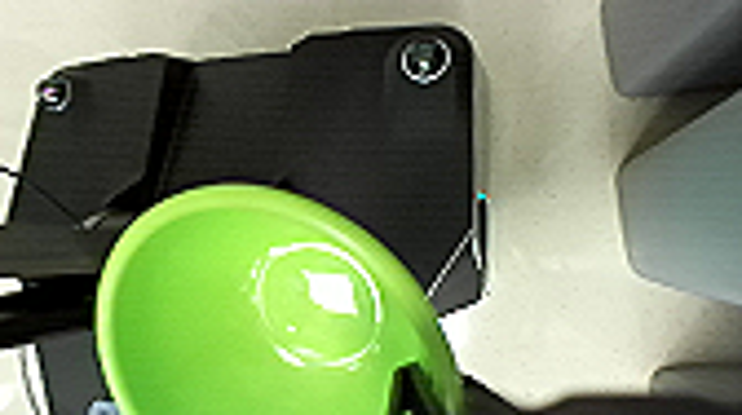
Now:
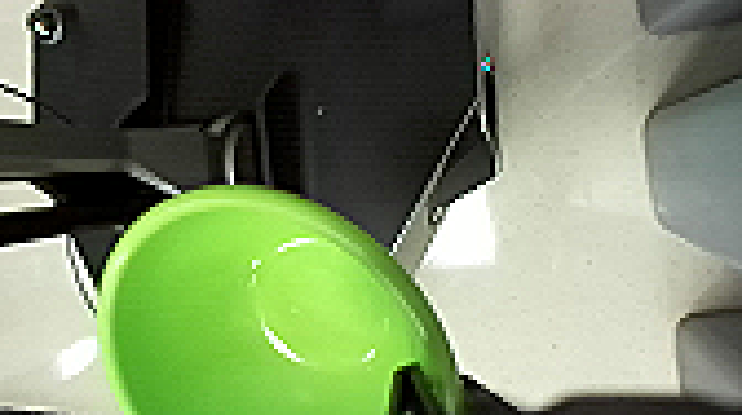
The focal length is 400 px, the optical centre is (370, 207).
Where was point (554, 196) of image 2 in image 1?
[535, 312]
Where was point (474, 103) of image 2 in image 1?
[469, 232]
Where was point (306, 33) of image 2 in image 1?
[313, 139]
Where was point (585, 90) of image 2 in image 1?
[566, 212]
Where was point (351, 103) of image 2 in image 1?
[349, 212]
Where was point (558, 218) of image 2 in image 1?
[539, 335]
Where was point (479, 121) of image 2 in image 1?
[471, 248]
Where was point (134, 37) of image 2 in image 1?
[141, 118]
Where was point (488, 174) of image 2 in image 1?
[476, 293]
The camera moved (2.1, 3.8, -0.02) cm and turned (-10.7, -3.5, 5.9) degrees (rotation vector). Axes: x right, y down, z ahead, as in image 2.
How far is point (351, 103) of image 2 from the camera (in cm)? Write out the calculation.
Match in image 1: (349, 212)
Lens distortion: small
Corrected for the turn = (349, 212) rotated by (10.7, 3.5, -5.9) degrees = (370, 138)
Parallax in y = 138 - 103 = 35 px
Pixels from centre = 138 - 207 = -69 px
Depth = (focal length × move down - pixels from centre × move ahead) / parallax = (400 × 3.8 - (-69) × (-0.02)) / 35 = (1520 - 1.38) / 35 = 1518.62 / 35 = 43.4 cm
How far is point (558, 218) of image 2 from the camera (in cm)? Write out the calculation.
Match in image 1: (539, 335)
Lens distortion: small
Corrected for the turn = (539, 335) rotated by (10.7, 3.5, -5.9) degrees = (570, 240)
Parallax in y = 240 - 218 = 22 px
Pixels from centre = 240 - 207 = 33 px
Depth = (focal length × move down - pixels from centre × move ahead) / parallax = (400 × 3.8 - 33 × (-0.02)) / 22 = (1520 - (-0.66)) / 22 = 1520.66 / 22 = 69.1 cm
